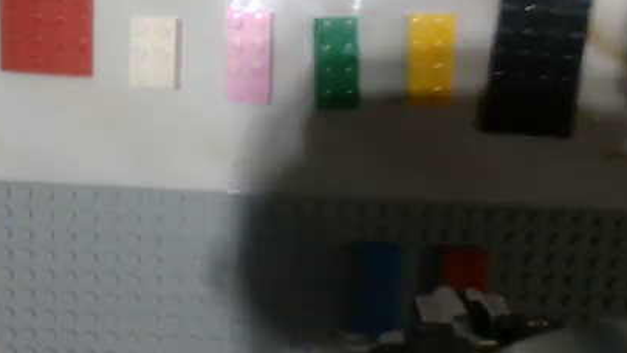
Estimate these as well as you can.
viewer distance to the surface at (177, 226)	29.9 centimeters
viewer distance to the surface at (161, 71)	28.5 centimeters
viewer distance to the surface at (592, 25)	28.4 centimeters
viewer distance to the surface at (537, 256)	30.1 centimeters
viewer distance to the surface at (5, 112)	29.1 centimeters
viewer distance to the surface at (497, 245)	30.2 centimeters
